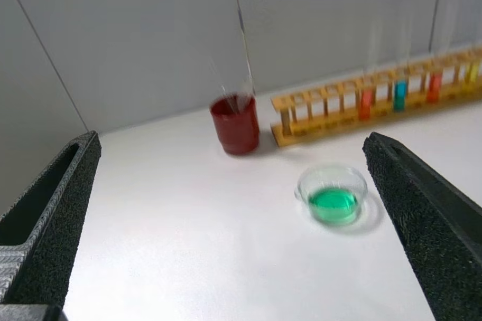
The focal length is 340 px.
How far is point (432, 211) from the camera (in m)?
0.085
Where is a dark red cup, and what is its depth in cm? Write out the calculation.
Position in the image: (237, 128)
Endpoints: (230, 95), (244, 153)
Apparent span = √((244 - 230)² + (153 - 95)²) = 60 px
Physical span ≈ 11.0 cm
Distance from the camera = focal length × physical span / apparent span = 340 × 11.0 / 60 = 62.3 cm
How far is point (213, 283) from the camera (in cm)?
42.9
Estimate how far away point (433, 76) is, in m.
0.554
